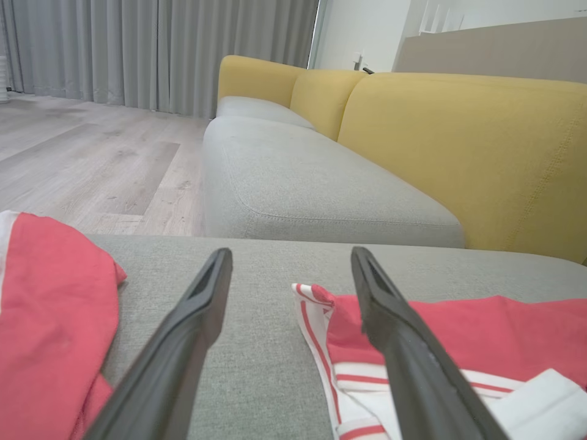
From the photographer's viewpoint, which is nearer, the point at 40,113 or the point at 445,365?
the point at 445,365

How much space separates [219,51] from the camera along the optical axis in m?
3.11

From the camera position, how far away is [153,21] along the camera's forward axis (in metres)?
2.87

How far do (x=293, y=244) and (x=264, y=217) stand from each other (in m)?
0.17

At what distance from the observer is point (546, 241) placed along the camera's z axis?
65.8 cm

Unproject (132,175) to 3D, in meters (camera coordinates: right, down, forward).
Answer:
(-0.786, -0.219, 1.445)

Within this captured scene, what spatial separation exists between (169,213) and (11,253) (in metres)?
0.99

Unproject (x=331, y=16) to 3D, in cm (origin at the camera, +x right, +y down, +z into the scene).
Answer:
(34.2, -182.9, 271.8)

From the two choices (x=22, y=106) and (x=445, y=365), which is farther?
(x=22, y=106)

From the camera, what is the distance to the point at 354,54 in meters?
2.21

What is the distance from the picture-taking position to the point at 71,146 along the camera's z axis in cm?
164.9

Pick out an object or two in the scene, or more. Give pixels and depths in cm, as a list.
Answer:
- pale wooden floor (51, 153): 150.0 cm

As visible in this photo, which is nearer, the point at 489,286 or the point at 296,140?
the point at 489,286

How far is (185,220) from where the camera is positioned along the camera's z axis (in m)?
1.13

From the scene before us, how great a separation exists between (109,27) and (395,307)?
3.74 meters

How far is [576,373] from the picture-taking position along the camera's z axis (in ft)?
0.66

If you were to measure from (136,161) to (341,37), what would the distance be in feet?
6.28

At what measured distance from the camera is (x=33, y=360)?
0.14 metres
